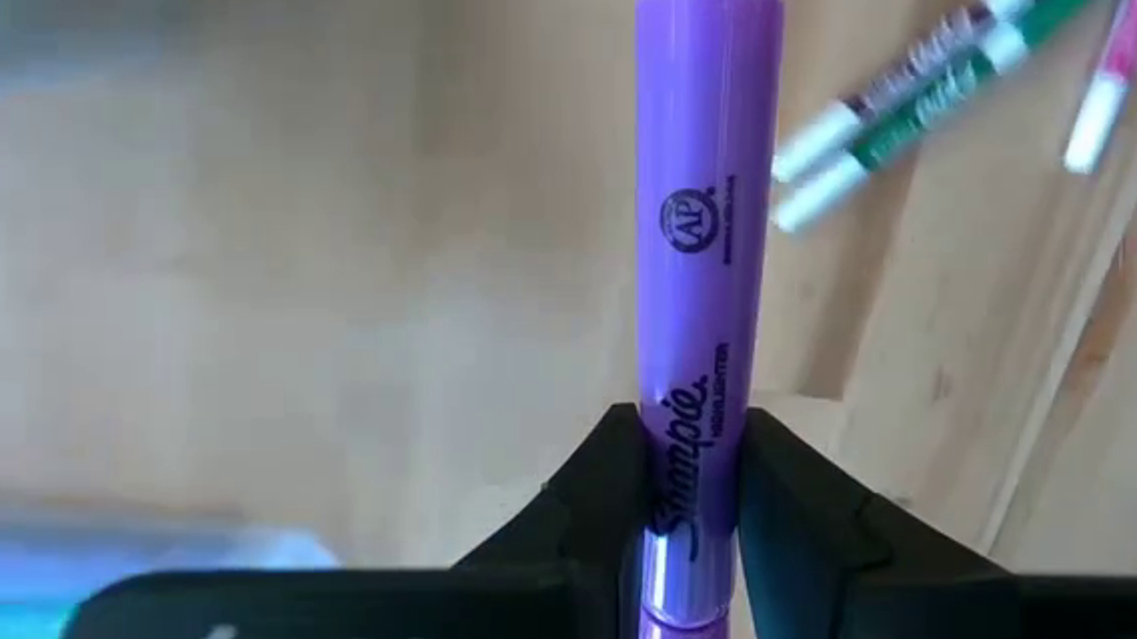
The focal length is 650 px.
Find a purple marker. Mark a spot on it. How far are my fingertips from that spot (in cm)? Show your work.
Where the fingertips would meet: pixel (699, 444), depth ≈ 11.0 cm
Purple marker: pixel (705, 265), depth ≈ 8.0 cm
Forward = object depth − fingertip depth = 8.0 − 11.0 = -3.0 cm
Right of the fingertips ≈ -0.2 cm
Down from the fingertips ≈ -2.7 cm
Total distance = √(forward² + right² + down²) = √((-3.0)² + (-0.2)² + (-2.7)²) = 4.0 cm
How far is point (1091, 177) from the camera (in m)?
0.222
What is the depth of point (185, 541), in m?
0.219
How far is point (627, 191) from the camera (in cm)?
20.3
